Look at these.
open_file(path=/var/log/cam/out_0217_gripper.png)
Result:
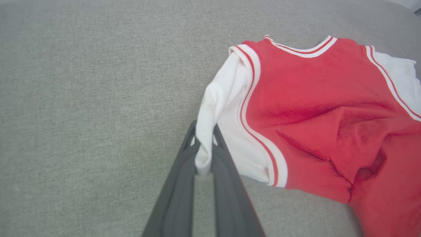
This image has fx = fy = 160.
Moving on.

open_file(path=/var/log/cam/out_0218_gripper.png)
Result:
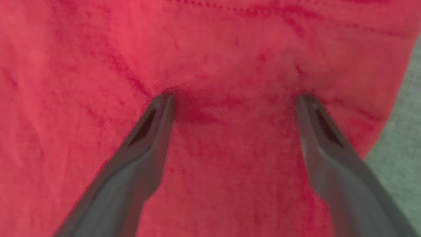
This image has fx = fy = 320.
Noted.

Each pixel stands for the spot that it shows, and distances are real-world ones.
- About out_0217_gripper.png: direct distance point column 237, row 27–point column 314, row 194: 0.250 metres
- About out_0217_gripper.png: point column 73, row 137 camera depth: 0.163 metres
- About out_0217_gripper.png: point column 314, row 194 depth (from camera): 0.184 metres
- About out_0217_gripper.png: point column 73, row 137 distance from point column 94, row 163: 0.036 metres
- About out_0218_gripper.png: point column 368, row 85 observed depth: 0.107 metres
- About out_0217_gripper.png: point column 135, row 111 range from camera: 0.180 metres
